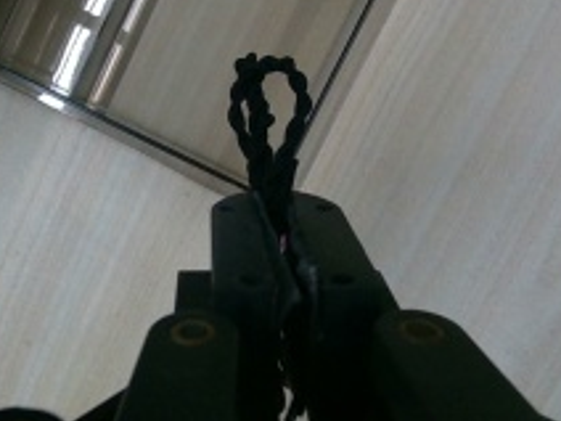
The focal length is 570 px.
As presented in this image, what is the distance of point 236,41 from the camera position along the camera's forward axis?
0.603 feet

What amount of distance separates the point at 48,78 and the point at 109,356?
0.10 metres

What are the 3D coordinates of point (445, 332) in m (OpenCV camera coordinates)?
(0.020, 0.015, 0.074)

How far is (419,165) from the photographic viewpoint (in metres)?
0.19

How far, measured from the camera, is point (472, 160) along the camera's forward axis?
0.19 metres

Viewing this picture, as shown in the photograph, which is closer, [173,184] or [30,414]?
[30,414]

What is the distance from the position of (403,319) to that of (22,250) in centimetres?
15.1

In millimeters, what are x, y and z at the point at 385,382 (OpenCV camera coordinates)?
(12, 20, 70)

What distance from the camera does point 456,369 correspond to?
0.07 meters

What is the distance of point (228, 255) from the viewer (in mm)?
87

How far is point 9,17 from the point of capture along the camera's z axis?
17.8 centimetres

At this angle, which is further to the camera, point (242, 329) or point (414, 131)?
point (414, 131)

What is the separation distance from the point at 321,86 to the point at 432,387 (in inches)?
5.40

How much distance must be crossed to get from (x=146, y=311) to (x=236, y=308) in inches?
4.84

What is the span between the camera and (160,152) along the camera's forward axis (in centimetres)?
18.6

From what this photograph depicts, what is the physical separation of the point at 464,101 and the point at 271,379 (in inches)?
5.49

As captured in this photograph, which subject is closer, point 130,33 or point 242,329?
point 242,329

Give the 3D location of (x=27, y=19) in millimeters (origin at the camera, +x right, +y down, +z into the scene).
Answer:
(-83, -63, 179)

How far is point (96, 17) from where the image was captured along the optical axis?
0.591 feet

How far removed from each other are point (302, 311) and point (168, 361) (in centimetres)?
2.5

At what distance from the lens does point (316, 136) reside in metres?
0.19
